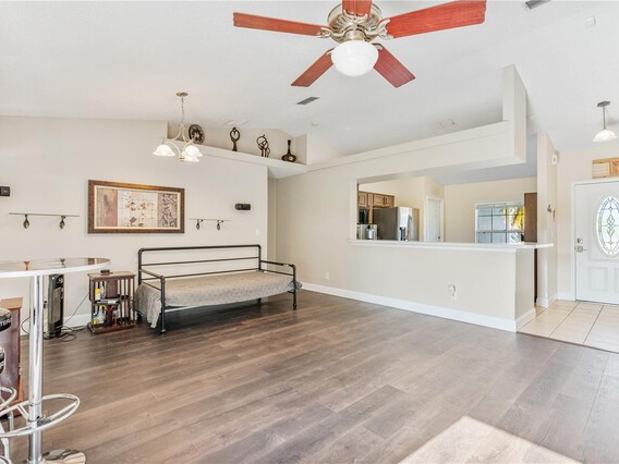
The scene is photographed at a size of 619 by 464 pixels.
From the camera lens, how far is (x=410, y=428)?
1989 mm

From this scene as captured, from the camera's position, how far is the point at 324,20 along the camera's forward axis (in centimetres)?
269

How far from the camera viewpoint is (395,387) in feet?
8.25

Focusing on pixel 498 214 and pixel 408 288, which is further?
pixel 498 214

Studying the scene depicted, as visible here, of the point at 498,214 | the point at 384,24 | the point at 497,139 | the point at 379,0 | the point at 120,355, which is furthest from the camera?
the point at 498,214

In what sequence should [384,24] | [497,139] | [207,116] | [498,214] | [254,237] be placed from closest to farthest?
[384,24], [497,139], [207,116], [254,237], [498,214]

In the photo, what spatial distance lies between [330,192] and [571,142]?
13.5 feet

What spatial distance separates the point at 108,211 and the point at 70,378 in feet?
7.68

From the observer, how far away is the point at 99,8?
2159 mm

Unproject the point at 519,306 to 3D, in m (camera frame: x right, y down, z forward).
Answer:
(2.64, 0.94, 4.00)

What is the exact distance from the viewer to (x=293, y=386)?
2.55 metres

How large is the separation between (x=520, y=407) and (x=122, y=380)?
9.79 ft

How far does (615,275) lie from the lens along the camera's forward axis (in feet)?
16.8

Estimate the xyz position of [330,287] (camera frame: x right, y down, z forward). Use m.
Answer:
(0.41, 1.04, 6.16)

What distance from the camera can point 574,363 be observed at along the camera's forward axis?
290cm

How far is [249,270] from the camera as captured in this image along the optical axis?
5.74 metres

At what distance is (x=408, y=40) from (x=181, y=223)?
12.7ft

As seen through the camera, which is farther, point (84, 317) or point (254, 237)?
point (254, 237)

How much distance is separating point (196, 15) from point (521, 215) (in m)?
7.53

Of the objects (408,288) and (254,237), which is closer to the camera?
(408,288)

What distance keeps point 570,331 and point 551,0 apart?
139 inches

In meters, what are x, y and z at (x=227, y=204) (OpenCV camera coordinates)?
(-1.37, -0.47, 5.53)

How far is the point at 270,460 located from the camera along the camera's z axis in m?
1.74
